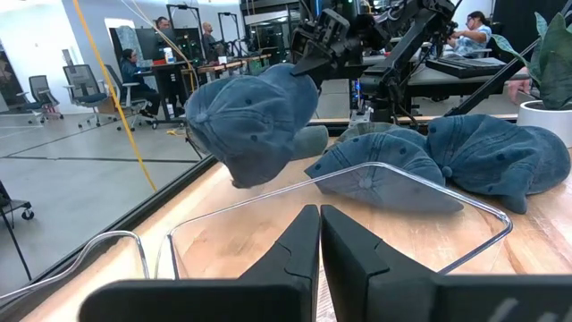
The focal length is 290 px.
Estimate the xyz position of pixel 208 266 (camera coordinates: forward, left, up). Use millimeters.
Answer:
(345, 95, -122)

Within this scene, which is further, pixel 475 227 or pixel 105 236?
pixel 105 236

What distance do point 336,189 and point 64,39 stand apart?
20.929 feet

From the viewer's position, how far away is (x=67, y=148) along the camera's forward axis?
13.895ft

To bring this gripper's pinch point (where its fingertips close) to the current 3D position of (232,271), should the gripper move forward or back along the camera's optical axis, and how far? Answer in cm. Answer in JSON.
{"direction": "forward", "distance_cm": 22.4}

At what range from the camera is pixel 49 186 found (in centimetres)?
287.5

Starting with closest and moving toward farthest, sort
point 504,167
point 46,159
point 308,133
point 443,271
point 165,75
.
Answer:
point 443,271, point 504,167, point 308,133, point 46,159, point 165,75

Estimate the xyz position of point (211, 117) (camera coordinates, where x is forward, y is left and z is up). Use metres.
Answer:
(0.401, 0.107, 0.065)

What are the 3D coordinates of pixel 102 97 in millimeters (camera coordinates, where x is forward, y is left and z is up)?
(5461, 3544, 1263)

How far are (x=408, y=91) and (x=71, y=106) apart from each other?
6.221 m

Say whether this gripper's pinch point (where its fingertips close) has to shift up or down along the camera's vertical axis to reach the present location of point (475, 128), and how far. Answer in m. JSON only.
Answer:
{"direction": "up", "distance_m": 0.074}

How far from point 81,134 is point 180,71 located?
6.715 feet

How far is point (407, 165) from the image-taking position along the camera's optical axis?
1.296 ft

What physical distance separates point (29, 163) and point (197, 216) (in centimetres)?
456.0

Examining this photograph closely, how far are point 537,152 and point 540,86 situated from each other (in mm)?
256

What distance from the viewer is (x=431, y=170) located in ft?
1.243

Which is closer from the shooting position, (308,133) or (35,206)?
(308,133)

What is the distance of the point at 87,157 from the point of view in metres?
3.704

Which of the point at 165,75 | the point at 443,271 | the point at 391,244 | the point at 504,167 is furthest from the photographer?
the point at 165,75

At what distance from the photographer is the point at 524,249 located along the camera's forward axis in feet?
1.028

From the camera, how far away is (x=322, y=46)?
1.681 feet

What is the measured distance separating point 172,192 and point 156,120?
4981 millimetres

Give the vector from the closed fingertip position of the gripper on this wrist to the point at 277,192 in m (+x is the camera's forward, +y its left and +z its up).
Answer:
(0.386, 0.029, -0.029)

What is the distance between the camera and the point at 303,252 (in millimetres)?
68

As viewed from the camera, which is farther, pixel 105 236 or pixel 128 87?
pixel 128 87

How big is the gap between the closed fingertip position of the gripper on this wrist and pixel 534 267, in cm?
31.0

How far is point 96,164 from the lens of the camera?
3381 mm
